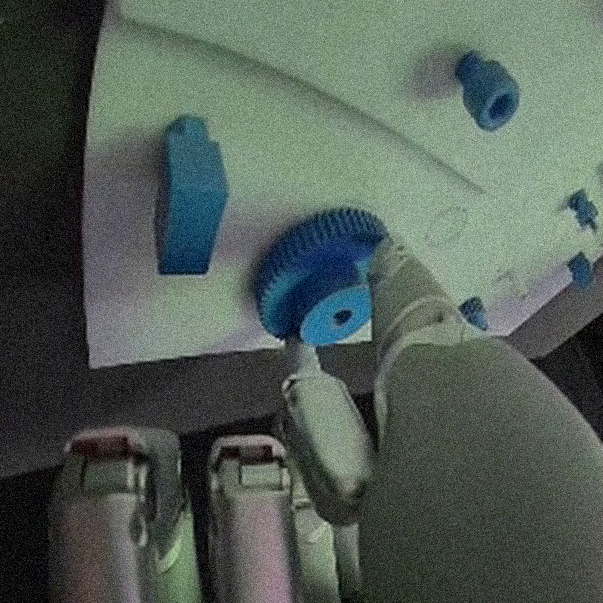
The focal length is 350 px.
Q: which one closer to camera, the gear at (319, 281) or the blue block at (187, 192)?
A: blue block
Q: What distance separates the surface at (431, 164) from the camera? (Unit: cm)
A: 12.1
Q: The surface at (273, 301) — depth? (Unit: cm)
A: 12.9
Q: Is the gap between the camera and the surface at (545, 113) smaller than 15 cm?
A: Yes.
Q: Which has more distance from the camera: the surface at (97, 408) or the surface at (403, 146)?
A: surface at (97, 408)
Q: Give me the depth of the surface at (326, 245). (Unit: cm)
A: 12.2
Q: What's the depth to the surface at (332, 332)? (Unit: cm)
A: 14.1
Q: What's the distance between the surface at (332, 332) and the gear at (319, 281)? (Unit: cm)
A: 2.2
